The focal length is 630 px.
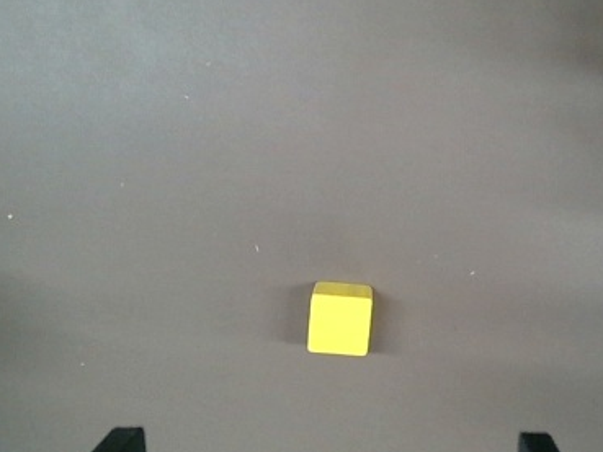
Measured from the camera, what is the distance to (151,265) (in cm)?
58.4

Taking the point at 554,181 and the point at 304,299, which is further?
the point at 304,299

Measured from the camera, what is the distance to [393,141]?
1.773 feet

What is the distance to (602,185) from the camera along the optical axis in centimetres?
52.2

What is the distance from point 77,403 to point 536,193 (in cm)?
45.9

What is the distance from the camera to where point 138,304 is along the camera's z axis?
59.1 cm

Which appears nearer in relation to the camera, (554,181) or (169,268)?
(554,181)

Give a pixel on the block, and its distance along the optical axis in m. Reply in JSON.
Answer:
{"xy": [340, 319], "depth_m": 0.519}

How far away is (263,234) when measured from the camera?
56.7 centimetres

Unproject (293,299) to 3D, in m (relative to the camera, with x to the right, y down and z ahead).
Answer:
(-0.006, 0.066, 0.572)

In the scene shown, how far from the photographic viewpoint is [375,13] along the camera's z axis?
528mm

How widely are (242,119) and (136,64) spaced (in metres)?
0.102

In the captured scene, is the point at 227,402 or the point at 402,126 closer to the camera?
the point at 402,126

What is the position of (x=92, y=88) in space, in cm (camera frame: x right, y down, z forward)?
(-17.9, -11.9, 56.8)

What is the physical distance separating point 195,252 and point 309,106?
0.164 meters

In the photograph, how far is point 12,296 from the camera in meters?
0.605

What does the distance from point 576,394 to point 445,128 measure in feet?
0.885

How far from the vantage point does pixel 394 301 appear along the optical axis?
0.560m
